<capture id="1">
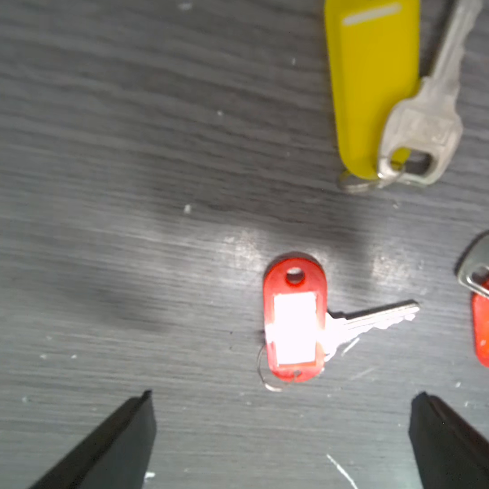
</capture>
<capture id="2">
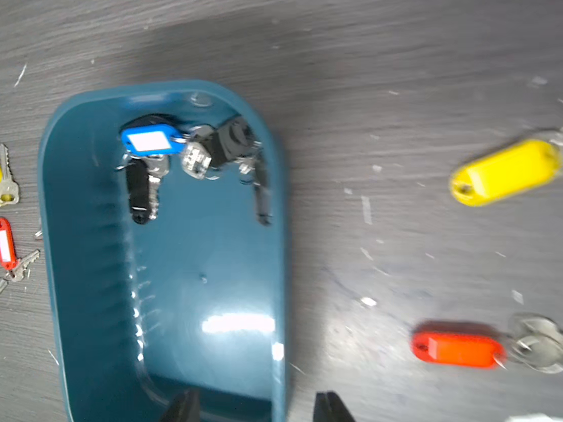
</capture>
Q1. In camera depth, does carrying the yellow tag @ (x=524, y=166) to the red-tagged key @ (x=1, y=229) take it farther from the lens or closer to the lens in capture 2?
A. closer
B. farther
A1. B. farther

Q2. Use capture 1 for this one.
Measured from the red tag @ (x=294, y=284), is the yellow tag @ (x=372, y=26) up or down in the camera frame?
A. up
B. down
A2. A. up

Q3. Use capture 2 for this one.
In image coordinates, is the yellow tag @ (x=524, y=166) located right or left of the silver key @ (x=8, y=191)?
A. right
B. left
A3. A. right

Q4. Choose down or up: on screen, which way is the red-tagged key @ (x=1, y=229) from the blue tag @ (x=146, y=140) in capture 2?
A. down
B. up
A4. A. down

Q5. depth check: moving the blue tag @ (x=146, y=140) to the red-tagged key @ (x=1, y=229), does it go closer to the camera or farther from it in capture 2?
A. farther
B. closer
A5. A. farther

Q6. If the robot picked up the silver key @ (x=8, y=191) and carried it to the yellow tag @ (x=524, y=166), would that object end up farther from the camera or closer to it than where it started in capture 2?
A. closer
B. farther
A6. A. closer

